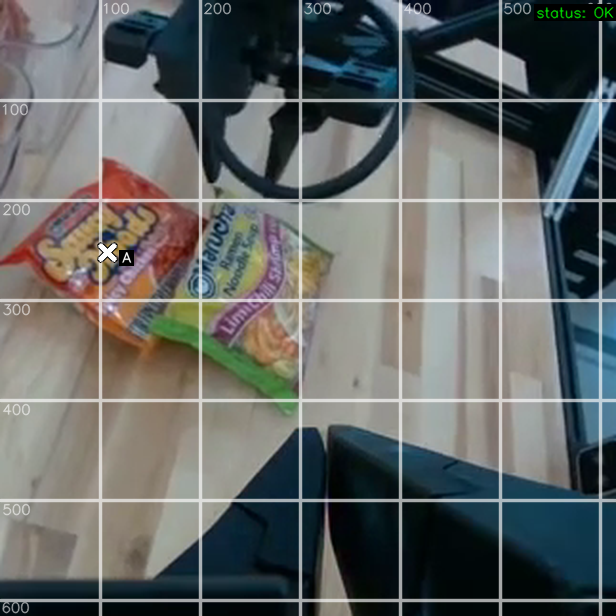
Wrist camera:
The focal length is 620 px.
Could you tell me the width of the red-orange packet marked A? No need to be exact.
0.10 m
